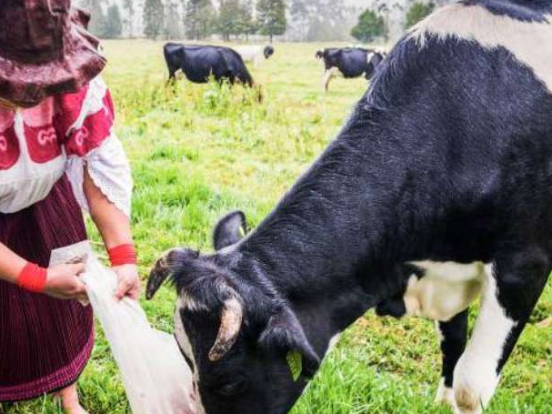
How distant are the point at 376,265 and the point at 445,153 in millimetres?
455

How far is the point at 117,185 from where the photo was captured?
2397 mm

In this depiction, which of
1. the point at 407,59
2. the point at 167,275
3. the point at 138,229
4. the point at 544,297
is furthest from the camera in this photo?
the point at 138,229

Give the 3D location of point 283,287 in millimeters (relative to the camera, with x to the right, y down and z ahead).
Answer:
(24, 254, 1899)

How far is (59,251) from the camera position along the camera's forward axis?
7.35ft

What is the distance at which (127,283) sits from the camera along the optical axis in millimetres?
2196

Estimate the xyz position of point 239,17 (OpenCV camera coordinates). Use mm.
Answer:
(-4024, -21346, 70523)

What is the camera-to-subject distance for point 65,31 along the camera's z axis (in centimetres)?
191

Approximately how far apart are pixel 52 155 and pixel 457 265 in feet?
5.05

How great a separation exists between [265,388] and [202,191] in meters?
4.17

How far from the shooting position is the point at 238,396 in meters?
1.92

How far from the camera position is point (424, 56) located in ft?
7.48

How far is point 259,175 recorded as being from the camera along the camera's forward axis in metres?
7.33

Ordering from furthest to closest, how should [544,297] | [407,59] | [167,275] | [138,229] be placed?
[138,229]
[544,297]
[407,59]
[167,275]

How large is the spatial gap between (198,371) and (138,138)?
7456 millimetres

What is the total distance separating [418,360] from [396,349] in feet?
0.49

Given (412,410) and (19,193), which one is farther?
(412,410)

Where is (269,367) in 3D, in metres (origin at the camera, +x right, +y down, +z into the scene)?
(-0.02, 0.51, 1.91)

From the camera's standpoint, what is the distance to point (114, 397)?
292 cm

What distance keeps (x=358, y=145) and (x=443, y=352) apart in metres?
1.32

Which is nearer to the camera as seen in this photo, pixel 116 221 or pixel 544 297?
pixel 116 221

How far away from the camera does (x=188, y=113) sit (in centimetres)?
1135
